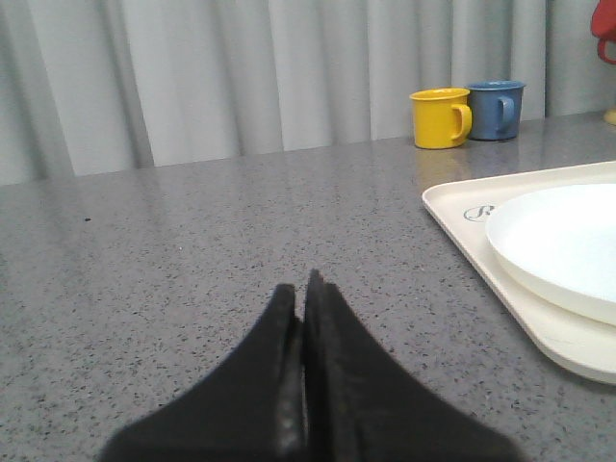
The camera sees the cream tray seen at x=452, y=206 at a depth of 16.8 inches.
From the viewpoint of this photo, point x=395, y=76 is 27.2 inches away.
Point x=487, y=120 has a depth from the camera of 24.6 inches.
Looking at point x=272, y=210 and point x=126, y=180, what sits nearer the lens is point x=272, y=210.
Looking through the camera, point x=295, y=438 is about 2.6 inches away.
